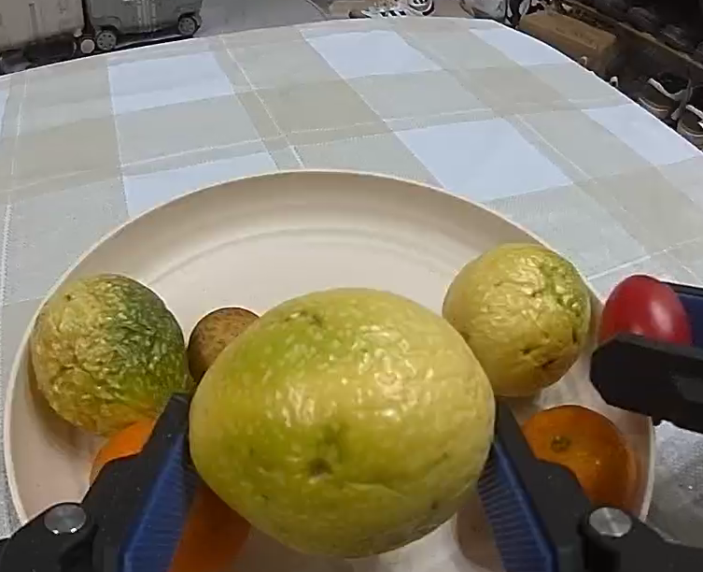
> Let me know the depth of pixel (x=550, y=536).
0.07m.
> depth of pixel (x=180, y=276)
0.25m.
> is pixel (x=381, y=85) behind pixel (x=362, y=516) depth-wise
Yes.
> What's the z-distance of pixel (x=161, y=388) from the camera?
0.18m.
